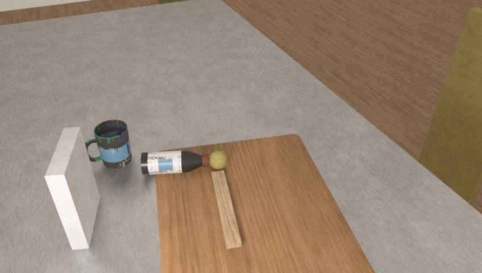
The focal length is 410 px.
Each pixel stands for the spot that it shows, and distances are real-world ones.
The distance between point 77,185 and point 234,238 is 29.8 cm.
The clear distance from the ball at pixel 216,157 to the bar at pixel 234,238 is 0.7 cm.
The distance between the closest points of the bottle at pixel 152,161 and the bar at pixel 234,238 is 1.5 cm.
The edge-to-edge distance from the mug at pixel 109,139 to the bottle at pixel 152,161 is 3.8 cm.
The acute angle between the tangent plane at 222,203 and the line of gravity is 90 degrees.
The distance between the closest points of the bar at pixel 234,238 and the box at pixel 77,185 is 24.2 cm.
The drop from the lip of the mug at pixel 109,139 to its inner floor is 8.6 cm.
